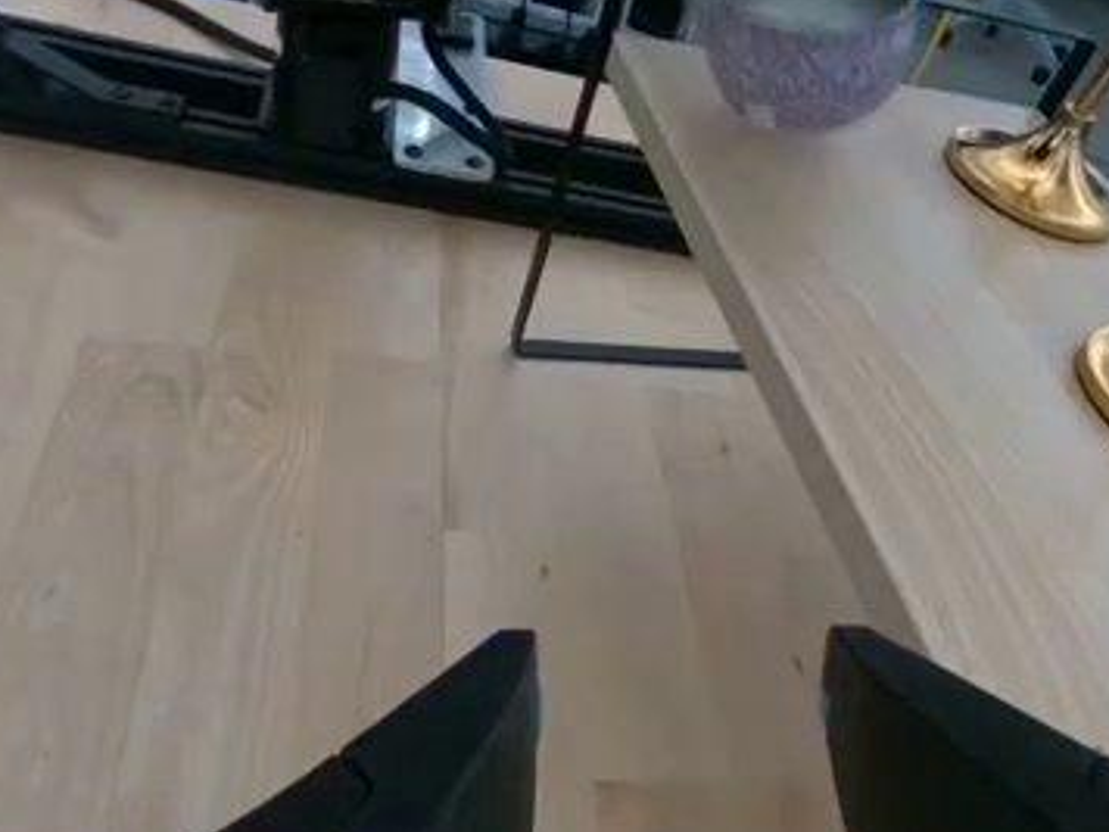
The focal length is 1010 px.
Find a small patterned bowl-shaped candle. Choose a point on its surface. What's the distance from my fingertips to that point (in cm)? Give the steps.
Where the fingertips would meet: pixel (677, 666), depth ~ 10.9 cm
Small patterned bowl-shaped candle: pixel (808, 38), depth ~ 29.0 cm
Ahead = object depth - fingertip depth = 29.0 - 10.9 = 18.1 cm
Right of the fingertips ~ 5.5 cm
Down from the fingertips ~ -15.0 cm
Distance = sqrt(ahead**2 + right**2 + down**2) = sqrt(18.1**2 + 5.5**2 + (-15.0)**2) = 24.1 cm
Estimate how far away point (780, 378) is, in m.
0.247
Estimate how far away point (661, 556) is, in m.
0.394
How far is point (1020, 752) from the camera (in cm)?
7.4
